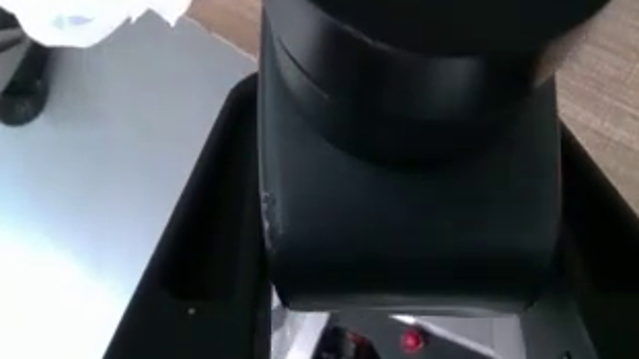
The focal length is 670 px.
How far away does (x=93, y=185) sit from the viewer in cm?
169.4

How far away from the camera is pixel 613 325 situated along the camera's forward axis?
80mm

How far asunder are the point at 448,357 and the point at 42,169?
1328mm

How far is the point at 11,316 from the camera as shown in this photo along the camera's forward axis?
202.4 centimetres

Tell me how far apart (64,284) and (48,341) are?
0.664 ft

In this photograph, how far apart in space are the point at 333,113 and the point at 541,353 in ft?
0.153

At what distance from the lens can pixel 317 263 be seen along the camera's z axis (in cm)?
8.6

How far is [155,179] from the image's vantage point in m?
1.542

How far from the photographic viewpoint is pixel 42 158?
183.1cm

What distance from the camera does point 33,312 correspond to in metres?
1.946

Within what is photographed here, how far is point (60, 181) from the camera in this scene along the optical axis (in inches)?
70.27

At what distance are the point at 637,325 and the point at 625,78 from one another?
0.229m

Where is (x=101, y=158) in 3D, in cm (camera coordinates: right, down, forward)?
(-53.0, -5.2, 165.6)

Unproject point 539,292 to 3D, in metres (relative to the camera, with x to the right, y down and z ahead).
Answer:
(0.029, 0.015, 0.090)

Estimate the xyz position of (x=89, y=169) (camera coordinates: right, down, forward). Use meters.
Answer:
(-0.574, -0.028, 1.698)

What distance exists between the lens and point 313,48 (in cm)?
6.2
